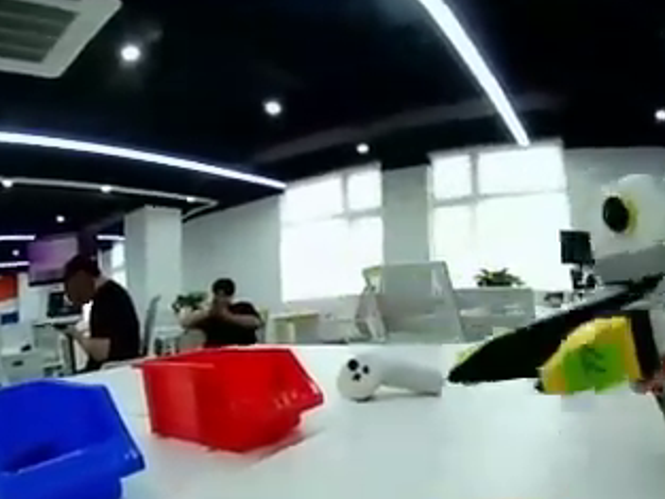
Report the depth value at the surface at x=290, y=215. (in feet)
The surface at x=290, y=215 lies at roughly 20.0 feet from the camera.

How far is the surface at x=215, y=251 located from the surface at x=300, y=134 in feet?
Going straight from the surface at x=215, y=251 to the surface at x=300, y=134 covers 7.7 feet.

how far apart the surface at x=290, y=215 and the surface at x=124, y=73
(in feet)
The actual distance between the surface at x=290, y=215 and the surface at x=124, y=73 is close to 11.0 feet.

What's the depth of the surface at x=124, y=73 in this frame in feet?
The distance from the camera to the surface at x=124, y=73 is 10.2 feet.

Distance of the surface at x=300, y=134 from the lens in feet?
The range from the camera to the surface at x=300, y=134 is 16.0 feet.

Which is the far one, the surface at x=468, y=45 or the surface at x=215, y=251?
Of the two, the surface at x=468, y=45 and the surface at x=215, y=251, the farther is the surface at x=215, y=251.

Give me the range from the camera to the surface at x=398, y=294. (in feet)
The distance from the camera to the surface at x=398, y=294 is 6.0 feet.

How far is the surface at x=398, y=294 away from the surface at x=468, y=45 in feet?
Going straight from the surface at x=398, y=294 to the surface at x=468, y=45 covers 6.3 feet.

